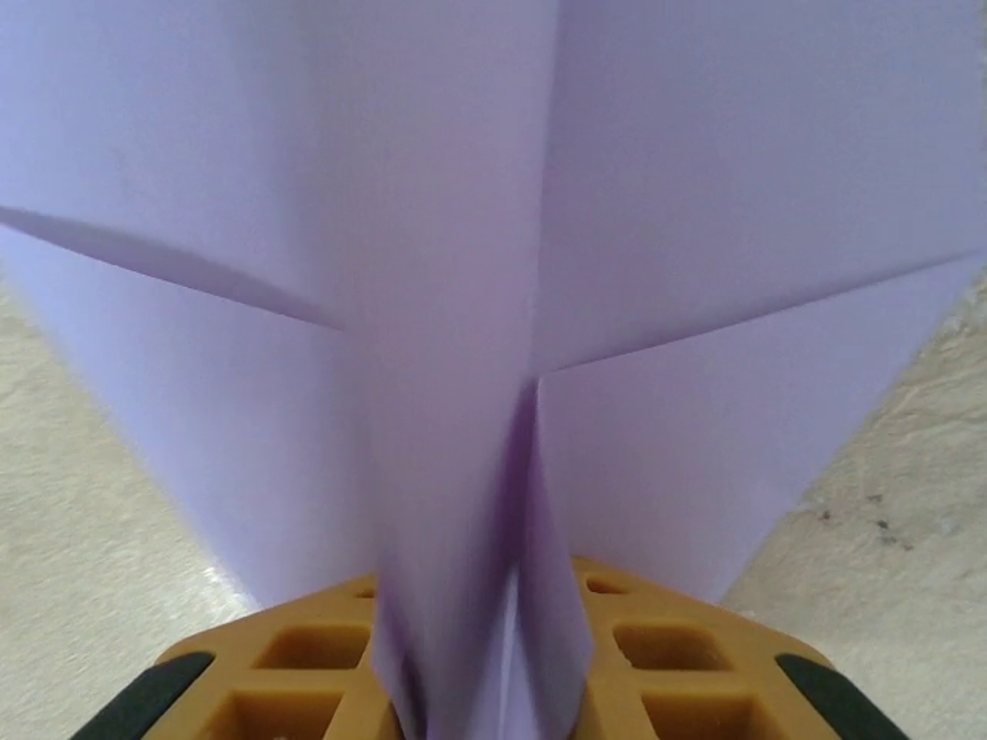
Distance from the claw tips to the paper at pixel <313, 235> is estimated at 6 centimeters.
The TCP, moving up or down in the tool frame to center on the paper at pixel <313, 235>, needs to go 5 centimeters up.
